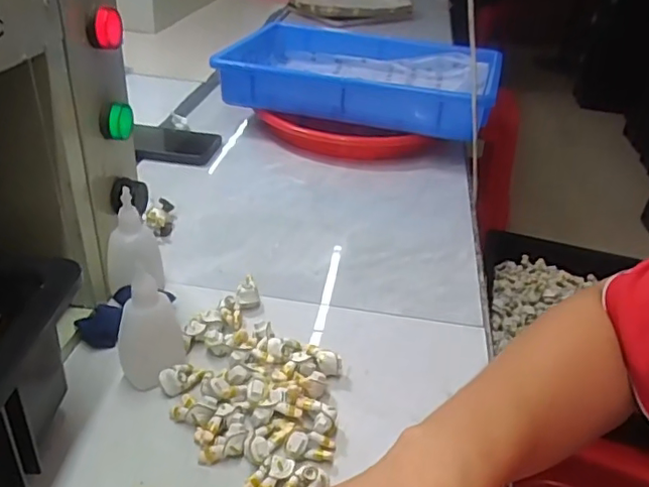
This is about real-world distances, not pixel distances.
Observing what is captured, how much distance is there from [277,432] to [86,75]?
0.280 m

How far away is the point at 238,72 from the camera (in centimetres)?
74.7

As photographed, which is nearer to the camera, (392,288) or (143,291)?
(143,291)

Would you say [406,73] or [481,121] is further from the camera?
[406,73]

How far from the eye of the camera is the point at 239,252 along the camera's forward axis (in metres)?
0.553

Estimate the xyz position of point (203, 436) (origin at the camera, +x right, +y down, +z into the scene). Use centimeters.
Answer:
(-7.6, 12.0, 35.6)

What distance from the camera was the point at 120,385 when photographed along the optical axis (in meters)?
0.399

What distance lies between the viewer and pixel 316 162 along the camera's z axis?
0.745m

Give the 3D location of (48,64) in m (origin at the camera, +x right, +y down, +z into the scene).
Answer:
(-0.170, -0.111, 0.356)

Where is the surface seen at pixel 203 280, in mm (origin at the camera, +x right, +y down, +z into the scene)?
(-108, 33, 513)

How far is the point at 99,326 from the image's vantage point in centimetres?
43.9

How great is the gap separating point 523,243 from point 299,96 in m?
0.433

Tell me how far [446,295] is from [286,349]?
171 millimetres

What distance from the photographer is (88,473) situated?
1.131 ft

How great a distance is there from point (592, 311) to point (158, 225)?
0.396 meters

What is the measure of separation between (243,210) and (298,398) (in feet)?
0.947

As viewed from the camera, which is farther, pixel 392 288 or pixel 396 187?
pixel 396 187

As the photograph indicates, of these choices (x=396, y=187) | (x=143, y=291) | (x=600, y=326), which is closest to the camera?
(x=600, y=326)

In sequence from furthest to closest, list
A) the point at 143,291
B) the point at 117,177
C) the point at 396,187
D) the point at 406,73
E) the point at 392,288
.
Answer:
the point at 406,73, the point at 396,187, the point at 392,288, the point at 117,177, the point at 143,291

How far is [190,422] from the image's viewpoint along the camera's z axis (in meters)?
0.373

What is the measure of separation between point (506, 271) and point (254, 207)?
1.481ft

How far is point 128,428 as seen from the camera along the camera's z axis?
0.375m

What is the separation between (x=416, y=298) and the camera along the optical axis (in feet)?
1.677
